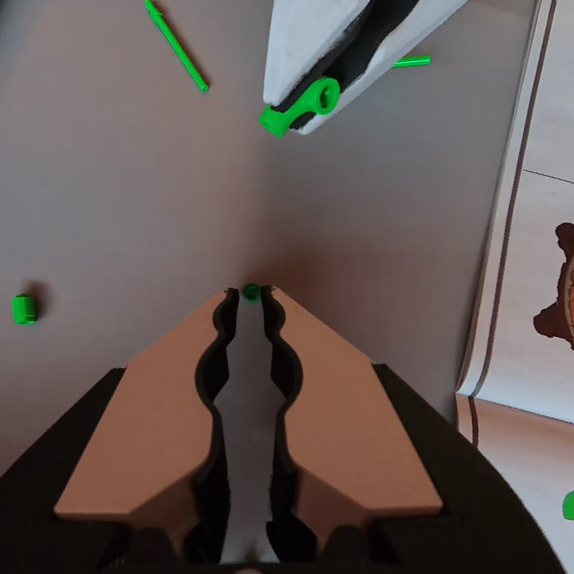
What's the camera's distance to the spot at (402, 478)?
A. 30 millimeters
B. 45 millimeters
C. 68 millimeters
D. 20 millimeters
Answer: C
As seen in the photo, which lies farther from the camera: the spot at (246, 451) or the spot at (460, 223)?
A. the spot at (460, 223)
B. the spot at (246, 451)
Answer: A
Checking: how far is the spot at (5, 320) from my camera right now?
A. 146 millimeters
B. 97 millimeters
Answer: A
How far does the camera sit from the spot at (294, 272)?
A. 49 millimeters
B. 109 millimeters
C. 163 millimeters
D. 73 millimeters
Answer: C
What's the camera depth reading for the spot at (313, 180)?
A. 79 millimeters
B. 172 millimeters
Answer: B
